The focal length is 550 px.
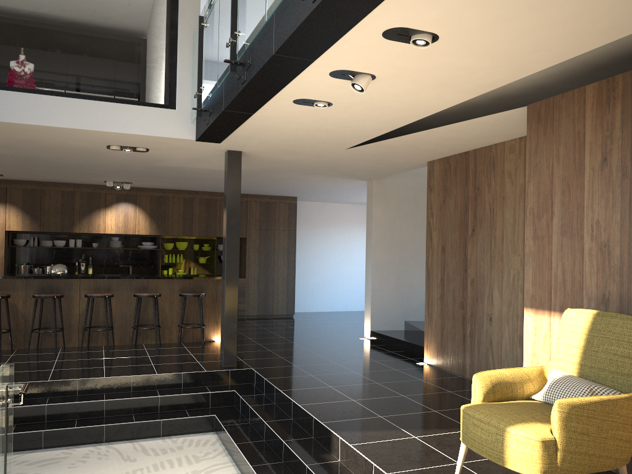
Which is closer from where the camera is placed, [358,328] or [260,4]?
[260,4]

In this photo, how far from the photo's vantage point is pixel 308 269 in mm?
13337

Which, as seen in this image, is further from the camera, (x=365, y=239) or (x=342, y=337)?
(x=365, y=239)

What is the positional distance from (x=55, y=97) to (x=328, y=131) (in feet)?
9.38

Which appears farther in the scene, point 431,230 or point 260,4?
point 431,230

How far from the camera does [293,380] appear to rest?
615 centimetres

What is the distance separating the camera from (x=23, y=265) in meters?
10.6

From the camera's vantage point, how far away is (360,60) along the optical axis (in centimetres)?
356

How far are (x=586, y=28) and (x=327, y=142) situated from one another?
3.48m

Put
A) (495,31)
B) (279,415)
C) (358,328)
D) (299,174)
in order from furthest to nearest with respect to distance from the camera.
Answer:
(358,328), (299,174), (279,415), (495,31)

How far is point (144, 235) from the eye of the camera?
1169 cm

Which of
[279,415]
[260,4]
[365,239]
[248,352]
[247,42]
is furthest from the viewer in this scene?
[365,239]

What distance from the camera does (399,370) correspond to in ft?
22.3

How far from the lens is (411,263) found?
30.7 feet

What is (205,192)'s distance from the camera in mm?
11553

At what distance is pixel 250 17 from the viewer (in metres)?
3.76

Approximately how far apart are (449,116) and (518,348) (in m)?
2.64

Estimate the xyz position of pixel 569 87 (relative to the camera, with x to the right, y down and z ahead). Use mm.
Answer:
(2343, -1448, 5061)

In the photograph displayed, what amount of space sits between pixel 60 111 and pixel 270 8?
337 centimetres

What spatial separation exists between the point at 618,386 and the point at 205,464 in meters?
3.56

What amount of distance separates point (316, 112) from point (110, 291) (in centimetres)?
484

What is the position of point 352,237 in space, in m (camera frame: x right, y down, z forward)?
(0.92, -0.18, 13.78)

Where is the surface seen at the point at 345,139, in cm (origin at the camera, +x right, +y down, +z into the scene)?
(33, -116, 604)
